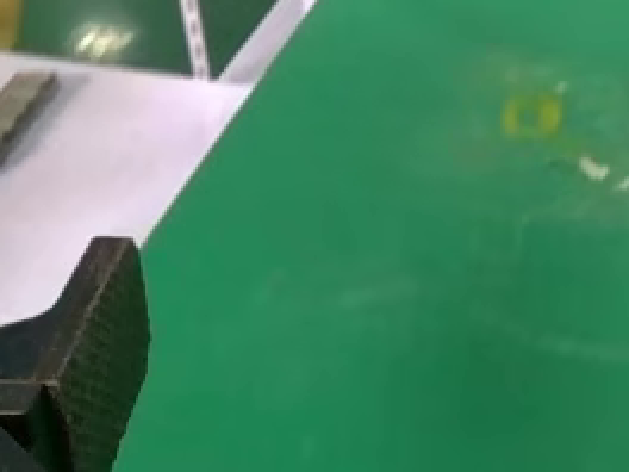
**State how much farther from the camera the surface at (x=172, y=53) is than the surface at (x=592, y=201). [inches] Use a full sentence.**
Along the depth axis, the surface at (x=172, y=53) lies beyond the surface at (x=592, y=201) by 70.0 in.

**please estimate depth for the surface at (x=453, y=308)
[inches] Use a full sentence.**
The depth of the surface at (x=453, y=308) is 18.4 in.

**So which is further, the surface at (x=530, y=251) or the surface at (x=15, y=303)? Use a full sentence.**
Between the surface at (x=15, y=303) and the surface at (x=530, y=251), the one that lies farther from the camera is the surface at (x=15, y=303).

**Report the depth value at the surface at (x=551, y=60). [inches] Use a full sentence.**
Along the camera's viewing axis, the surface at (x=551, y=60) is 24.2 in out.

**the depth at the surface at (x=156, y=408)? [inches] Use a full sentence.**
The surface at (x=156, y=408) has a depth from the camera of 17.2 in.

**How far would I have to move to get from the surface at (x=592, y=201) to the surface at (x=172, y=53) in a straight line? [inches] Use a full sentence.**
Taking depth into account, the surface at (x=592, y=201) and the surface at (x=172, y=53) are 73.8 in apart.

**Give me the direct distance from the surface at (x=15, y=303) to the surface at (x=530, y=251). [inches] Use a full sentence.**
The real-world distance between the surface at (x=15, y=303) and the surface at (x=530, y=251) is approximately 13.5 in.

